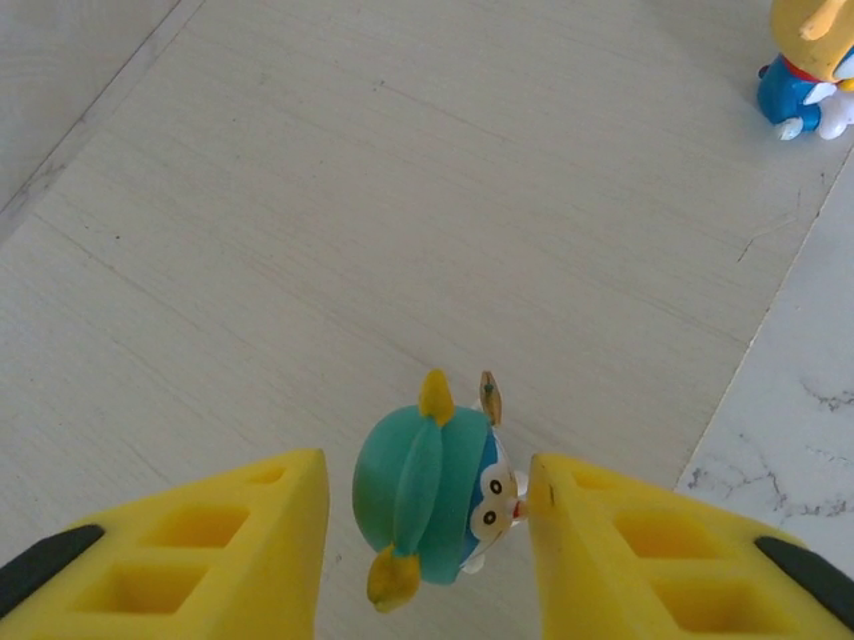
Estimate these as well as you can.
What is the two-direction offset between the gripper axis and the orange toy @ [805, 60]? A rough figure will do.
It's 8 centimetres to the right and 7 centimetres up.

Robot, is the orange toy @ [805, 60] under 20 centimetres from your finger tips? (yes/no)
Yes

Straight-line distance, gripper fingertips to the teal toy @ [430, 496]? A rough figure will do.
2 centimetres away.

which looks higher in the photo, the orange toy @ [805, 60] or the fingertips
In the photo, the orange toy @ [805, 60] appears higher than the fingertips.

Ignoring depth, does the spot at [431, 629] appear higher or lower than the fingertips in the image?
The spot at [431, 629] is lower in the image.

